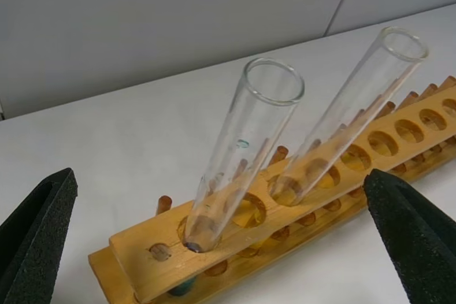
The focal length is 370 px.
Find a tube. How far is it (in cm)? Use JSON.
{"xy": [395, 55], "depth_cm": 12.5}
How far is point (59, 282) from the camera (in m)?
0.253
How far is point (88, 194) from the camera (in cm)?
29.7
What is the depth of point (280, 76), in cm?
10.8
